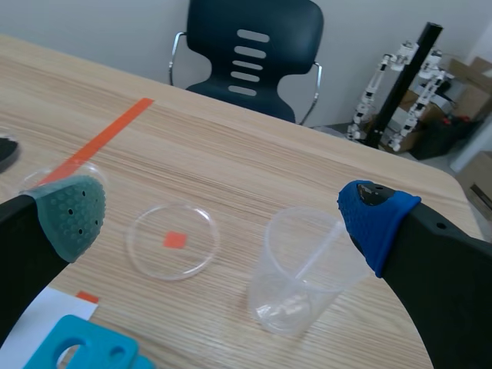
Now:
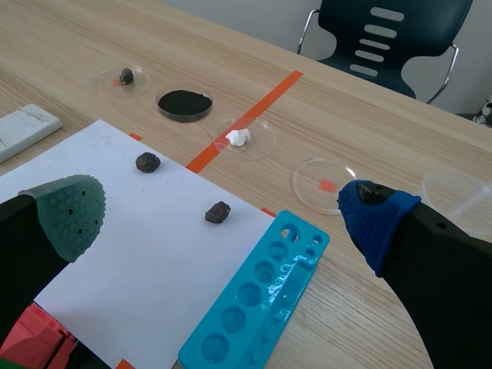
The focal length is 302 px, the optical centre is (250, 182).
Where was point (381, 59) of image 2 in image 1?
[257, 79]
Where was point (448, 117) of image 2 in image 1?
[311, 134]
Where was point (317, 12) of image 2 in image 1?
[184, 35]
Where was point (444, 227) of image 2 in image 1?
on the gripper
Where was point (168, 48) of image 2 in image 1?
out of view
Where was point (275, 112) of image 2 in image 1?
[111, 151]
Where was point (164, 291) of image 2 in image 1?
out of view
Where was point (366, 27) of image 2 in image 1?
[236, 48]
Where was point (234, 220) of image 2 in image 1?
[29, 323]
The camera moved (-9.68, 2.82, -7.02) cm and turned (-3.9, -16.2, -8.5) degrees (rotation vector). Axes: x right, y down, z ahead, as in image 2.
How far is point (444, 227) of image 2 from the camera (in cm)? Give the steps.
Same point in image 1: it moves with the camera, so can't triangulate
Estimated depth: about 7.8 cm
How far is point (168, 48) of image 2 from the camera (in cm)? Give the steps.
Same point in image 1: out of view, so can't triangulate
Estimated depth: about 59.3 cm
